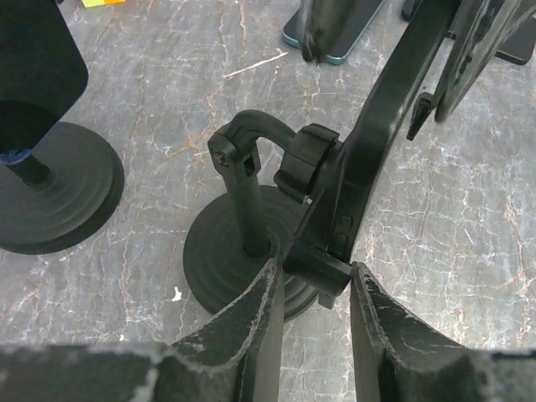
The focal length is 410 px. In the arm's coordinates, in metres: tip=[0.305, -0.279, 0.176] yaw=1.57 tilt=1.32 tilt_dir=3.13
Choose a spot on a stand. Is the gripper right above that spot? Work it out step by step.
Stand: at (42, 201)
Going straight down, the gripper lands at: (324, 271)
Error right in the image: about -0.206 m
Error up in the image: about 0.096 m
Image right, in the arm's axes = (cos(yaw), sin(yaw)) = (cos(1.57), sin(1.57)) = (0.001, 1.000)
Image up, in the arm's axes = (-sin(yaw), cos(yaw)) = (-1.000, 0.001)
Move = error right * image right + error up * image up = -0.206 * (0.001, 1.000) + 0.096 * (-1.000, 0.001) = (-0.096, -0.206) m
Target = tip + move = (0.305, -0.279) + (-0.096, -0.206) = (0.209, -0.485) m
Distance to move = sqrt((-0.096)^2 + (-0.206)^2) = 0.227 m
Lined up (within 0.02 m)? 0.227 >= 0.02, so no
